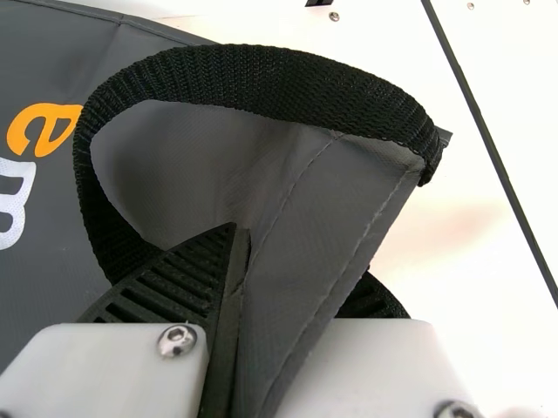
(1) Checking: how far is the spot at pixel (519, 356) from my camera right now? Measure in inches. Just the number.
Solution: 16
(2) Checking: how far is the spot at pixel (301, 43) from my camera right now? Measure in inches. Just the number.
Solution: 16
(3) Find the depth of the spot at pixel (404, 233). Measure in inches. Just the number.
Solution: 16
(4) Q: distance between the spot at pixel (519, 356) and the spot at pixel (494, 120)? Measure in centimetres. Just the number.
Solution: 32
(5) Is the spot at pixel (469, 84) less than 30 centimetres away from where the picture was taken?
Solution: no
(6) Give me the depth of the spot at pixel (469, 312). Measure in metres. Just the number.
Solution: 0.41
